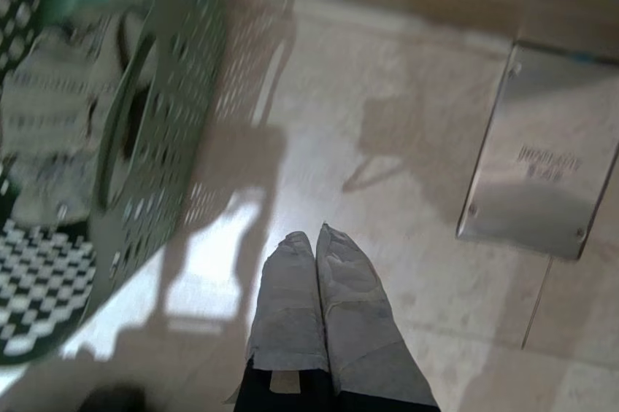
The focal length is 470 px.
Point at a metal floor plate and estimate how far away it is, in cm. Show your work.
Position in the image: (566, 97)
Opposite edges: (522, 246), (579, 59)
Size in the image = √((579 - 522)² + (246 - 59)²) = 195 px
True size ≈ 22.7 cm
Depth = focal length × true size / size in the image = 470 × 22.7 / 195 = 54.7 cm
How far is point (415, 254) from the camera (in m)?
0.596
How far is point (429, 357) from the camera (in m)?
0.621
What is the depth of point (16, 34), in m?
0.528
